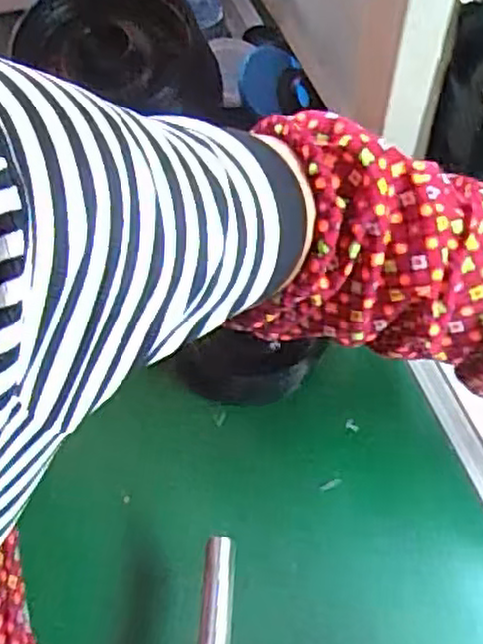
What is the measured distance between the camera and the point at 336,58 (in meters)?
0.64

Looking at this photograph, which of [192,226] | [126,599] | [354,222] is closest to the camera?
[192,226]

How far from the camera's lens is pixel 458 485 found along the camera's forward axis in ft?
1.79

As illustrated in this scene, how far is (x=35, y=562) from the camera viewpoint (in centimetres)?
53.3

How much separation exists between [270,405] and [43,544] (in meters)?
0.19

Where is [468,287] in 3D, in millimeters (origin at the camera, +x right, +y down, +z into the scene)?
(115, -18, 364)

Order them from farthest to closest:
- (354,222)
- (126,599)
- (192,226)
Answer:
(126,599) → (354,222) → (192,226)

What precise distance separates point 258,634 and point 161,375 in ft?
0.62

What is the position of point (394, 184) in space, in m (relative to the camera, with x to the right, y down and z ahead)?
(0.075, -0.067, 0.345)

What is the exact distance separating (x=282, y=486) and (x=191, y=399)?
0.09 meters

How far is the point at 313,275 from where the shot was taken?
35.1 centimetres

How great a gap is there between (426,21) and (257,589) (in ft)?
1.28

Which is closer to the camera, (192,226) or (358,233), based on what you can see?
(192,226)

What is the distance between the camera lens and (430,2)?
0.37m

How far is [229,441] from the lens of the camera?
1.844 feet

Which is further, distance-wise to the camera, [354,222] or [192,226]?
[354,222]

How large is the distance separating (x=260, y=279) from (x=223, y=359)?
212 mm

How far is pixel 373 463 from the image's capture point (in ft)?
1.82

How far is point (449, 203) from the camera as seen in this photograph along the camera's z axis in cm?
36.9

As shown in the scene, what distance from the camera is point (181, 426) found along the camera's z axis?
0.56 metres

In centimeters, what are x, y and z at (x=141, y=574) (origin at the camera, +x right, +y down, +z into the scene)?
(-7.0, 17.5, 53.2)

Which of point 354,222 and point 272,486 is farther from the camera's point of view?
point 272,486

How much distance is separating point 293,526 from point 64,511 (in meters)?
0.17
